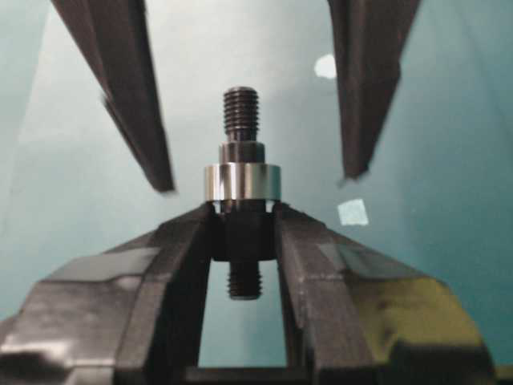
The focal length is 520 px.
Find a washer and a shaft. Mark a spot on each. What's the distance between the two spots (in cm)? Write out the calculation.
Washer: at (242, 182), depth: about 15.6 cm
Shaft: at (242, 108), depth: about 16.0 cm
Gap in the image plane: about 2.3 cm
Depth gap = 16.0 - 15.6 = 0.4 cm
Distance = sqrt(gap in the image plane^2 + depth gap^2) = sqrt(2.3^2 + 0.4^2) = 2.3 cm
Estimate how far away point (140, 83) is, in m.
0.11
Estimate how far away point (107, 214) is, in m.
0.24
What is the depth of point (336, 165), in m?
0.23
